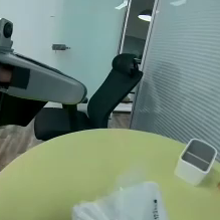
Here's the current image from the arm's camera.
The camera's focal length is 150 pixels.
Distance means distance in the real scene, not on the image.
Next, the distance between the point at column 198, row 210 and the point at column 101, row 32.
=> About 2172 millimeters apart.
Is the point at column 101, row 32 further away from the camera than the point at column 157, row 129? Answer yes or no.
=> yes
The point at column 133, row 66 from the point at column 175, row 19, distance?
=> That's roughly 453 millimeters.
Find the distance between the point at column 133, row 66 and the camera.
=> The depth is 1149 millimeters.
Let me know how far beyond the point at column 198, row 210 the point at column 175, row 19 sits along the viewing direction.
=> 723 millimeters.
